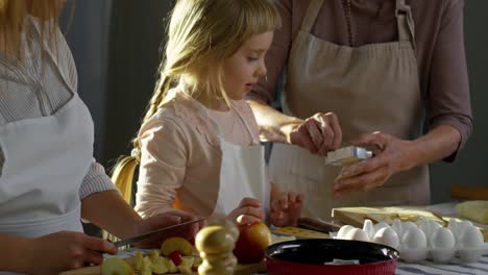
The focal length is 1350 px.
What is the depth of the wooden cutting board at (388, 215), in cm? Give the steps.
Edge pixels: (331, 217), (441, 217)
Physical size: about 22.5 cm
Apparent size = 441 - 331 = 110 px
Depth = focal length * physical size / apparent size = 1350 * 22.5 / 110 = 276.1 cm
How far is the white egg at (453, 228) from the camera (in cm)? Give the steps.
Edge pixels: (455, 218), (455, 237)
Physical size: about 3.5 cm
Apparent size = 237 - 218 = 19 px
Depth = focal length * physical size / apparent size = 1350 * 3.5 / 19 = 248.7 cm
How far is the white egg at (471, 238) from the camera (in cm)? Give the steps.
Edge pixels: (460, 238), (483, 238)
Physical size: about 4.1 cm
Apparent size = 483 - 460 = 23 px
Depth = focal length * physical size / apparent size = 1350 * 4.1 / 23 = 240.7 cm
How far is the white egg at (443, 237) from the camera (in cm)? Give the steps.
Edge pixels: (430, 238), (455, 239)
Physical size: about 4.3 cm
Apparent size = sqrt((455 - 430)^2 + (239 - 238)^2) = 25 px
Depth = focal length * physical size / apparent size = 1350 * 4.3 / 25 = 232.2 cm
